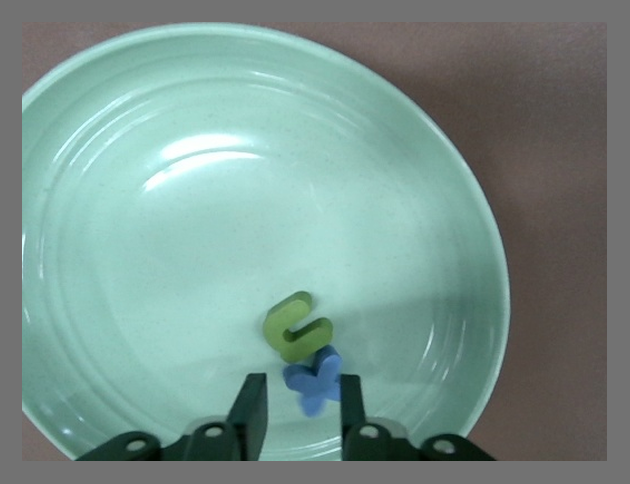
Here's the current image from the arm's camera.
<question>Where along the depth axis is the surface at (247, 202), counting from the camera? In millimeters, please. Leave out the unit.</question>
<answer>167</answer>
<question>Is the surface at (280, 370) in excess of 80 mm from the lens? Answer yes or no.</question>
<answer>yes</answer>
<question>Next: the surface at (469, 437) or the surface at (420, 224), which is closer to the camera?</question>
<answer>surface at (420, 224)</answer>
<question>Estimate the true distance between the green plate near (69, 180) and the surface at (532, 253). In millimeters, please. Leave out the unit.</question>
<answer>181</answer>
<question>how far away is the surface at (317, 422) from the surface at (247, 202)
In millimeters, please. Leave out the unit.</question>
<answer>103</answer>
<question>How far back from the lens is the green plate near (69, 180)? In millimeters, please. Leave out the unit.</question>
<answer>170</answer>
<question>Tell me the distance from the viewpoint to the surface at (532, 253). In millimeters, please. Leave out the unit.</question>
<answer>163</answer>
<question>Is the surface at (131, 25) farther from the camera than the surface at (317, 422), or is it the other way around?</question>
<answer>surface at (317, 422)</answer>
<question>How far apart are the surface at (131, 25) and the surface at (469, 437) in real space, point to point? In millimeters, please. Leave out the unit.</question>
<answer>217</answer>
